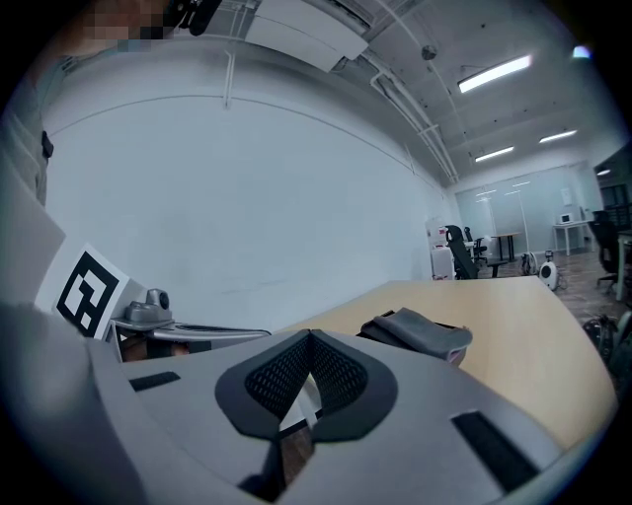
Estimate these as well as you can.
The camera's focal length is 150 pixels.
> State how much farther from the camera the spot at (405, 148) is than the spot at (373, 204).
0.757 m
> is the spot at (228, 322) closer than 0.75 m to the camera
Yep
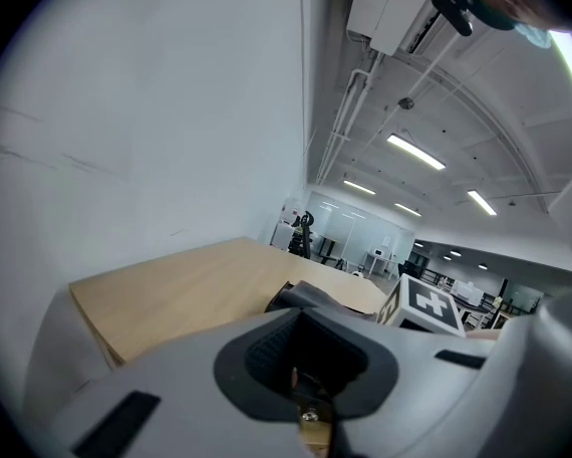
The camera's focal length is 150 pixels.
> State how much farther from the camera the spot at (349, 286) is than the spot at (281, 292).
0.408 m
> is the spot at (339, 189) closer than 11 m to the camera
Yep
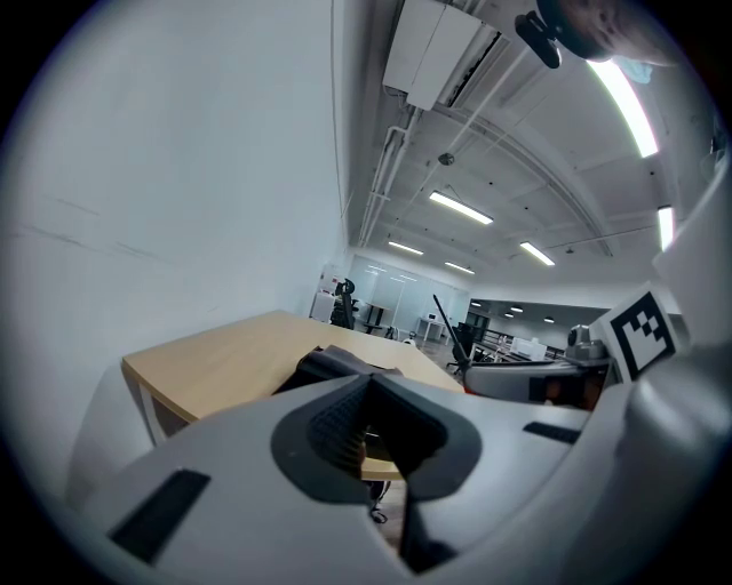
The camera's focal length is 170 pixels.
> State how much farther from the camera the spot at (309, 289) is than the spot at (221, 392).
1.615 m
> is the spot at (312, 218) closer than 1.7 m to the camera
Yep
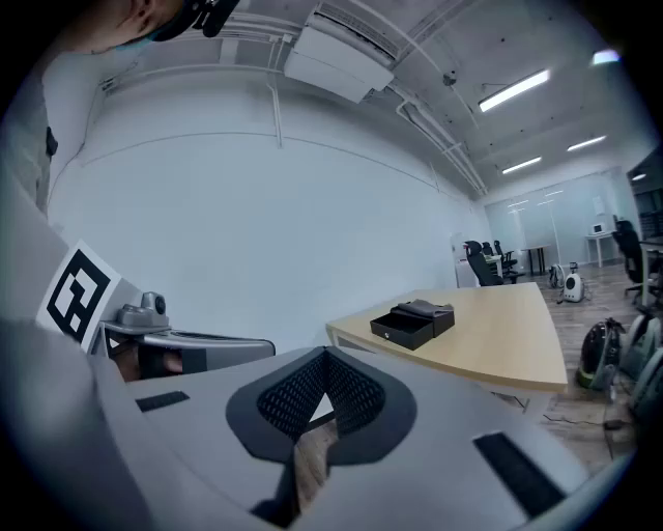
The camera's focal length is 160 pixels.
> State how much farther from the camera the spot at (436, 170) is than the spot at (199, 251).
1.549 m
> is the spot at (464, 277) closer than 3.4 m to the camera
Yep
